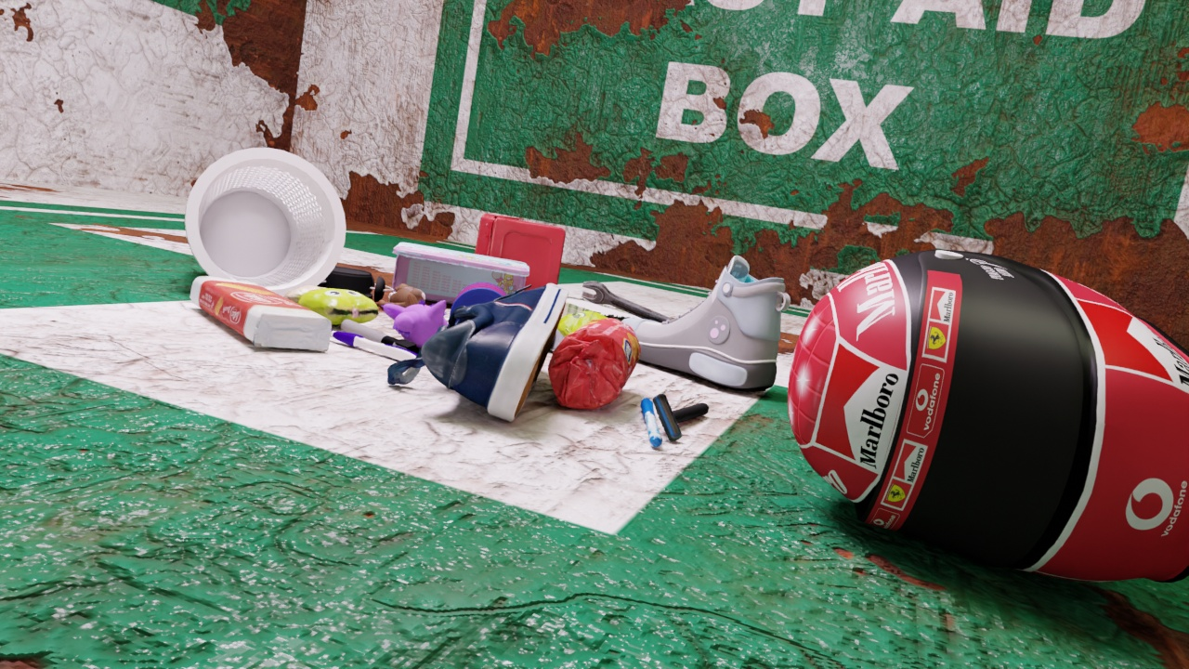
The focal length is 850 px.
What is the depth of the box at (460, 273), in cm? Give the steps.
Edges: (395, 266), (525, 287)
Actual size ≈ 20.8 cm
Size in pixels = sqrt((525 - 395)^2 + (287 - 266)^2) = 132 px
Distance = focal length * actual size / size in pixels = 850 * 20.8 / 132 = 133.9 cm
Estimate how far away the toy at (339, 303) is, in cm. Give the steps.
Edges: (292, 299), (378, 306)
Actual size ≈ 10.4 cm
Size in pixels = sqrt((378 - 292)^2 + (306 - 299)^2) = 86 px
Distance = focal length * actual size / size in pixels = 850 * 10.4 / 86 = 102.8 cm
